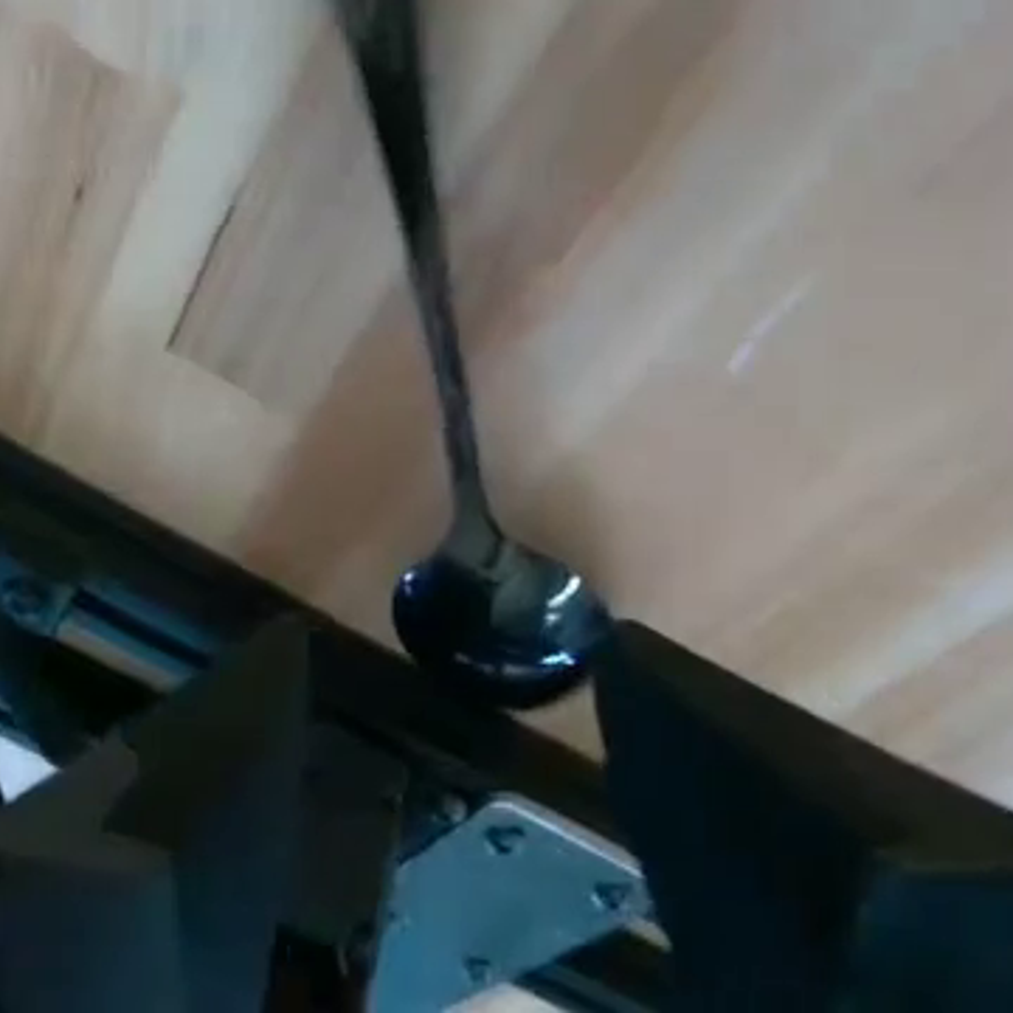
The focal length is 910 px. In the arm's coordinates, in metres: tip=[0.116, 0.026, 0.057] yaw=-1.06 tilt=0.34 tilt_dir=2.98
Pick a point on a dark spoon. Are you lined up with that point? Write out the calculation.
Dark spoon: pixel (460, 536)
Going straight down, the gripper lands at: (520, 369)
Offset right in the picture ≈ -0.009 m
Offset up in the picture ≈ -0.039 m
Picture right, in the arm's axes = (cos(yaw), sin(yaw)) = (cos(-1.06), sin(-1.06)) = (0.489, -0.872)
Picture up, in the arm's axes = (-sin(yaw), cos(yaw)) = (0.872, 0.489)
Move = offset right × picture right + offset up × picture up = -0.009 × (0.489, -0.872) + (-0.039) × (0.872, 0.489) = (-0.038, -0.011) m
New position = tip + move = (0.116, 0.026) + (-0.038, -0.011) = (0.078, 0.015) m
Distance to move = √((-0.038)² + (-0.011)²) = 0.040 m
Lined up (within 0.02 m)? 0.040 ≥ 0.02, so no
